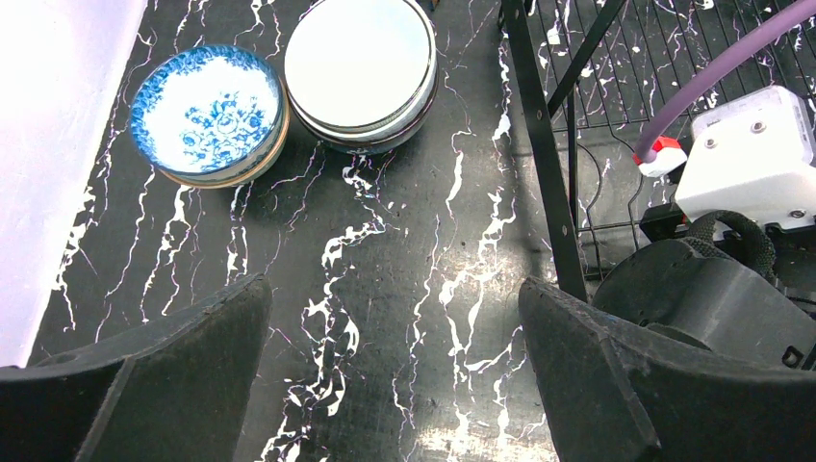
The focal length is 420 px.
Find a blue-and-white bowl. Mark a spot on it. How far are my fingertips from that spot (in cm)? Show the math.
Where the fingertips would meet: pixel (393, 284), depth: about 14.9 cm
Blue-and-white bowl: pixel (211, 106), depth: about 35.4 cm
Forward = object depth - fingertip depth = 35.4 - 14.9 = 20.5 cm
Right of the fingertips: about -16.0 cm
Down from the fingertips: about -12.8 cm
Distance = sqrt(forward^2 + right^2 + down^2) = sqrt(20.5^2 + (-16.0)^2 + (-12.8)^2) = 29.0 cm
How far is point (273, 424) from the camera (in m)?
0.34
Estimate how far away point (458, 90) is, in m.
0.40
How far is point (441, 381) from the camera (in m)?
0.34
